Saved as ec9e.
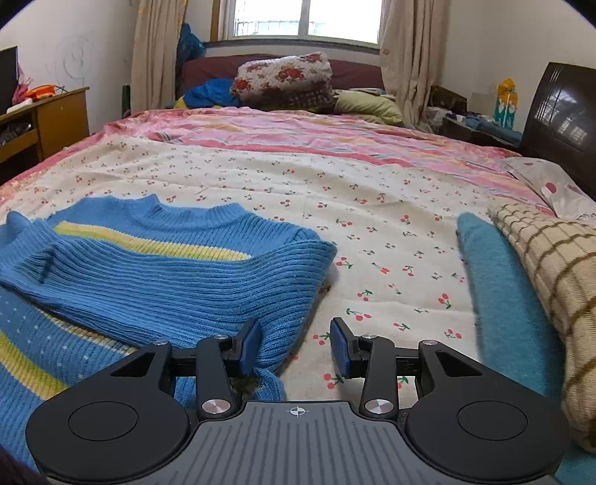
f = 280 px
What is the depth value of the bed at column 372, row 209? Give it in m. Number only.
0.365
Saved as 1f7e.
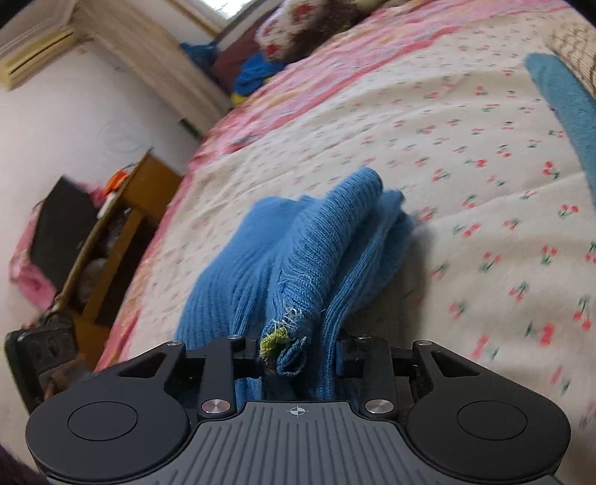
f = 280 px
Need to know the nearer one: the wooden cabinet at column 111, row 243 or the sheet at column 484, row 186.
sheet
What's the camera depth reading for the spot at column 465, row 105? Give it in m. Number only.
0.235
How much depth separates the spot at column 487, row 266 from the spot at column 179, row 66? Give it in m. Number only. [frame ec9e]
1.565
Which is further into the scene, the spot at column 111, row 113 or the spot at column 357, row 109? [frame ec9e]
spot at column 111, row 113
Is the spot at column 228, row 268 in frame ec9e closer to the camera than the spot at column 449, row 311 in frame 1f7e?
No
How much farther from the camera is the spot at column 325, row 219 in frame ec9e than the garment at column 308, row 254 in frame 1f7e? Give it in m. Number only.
0.202
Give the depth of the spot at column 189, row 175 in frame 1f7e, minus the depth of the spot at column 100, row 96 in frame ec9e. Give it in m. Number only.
-0.503
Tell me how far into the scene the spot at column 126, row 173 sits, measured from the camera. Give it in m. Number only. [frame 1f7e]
1.433
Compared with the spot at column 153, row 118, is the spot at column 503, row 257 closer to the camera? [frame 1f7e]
Yes
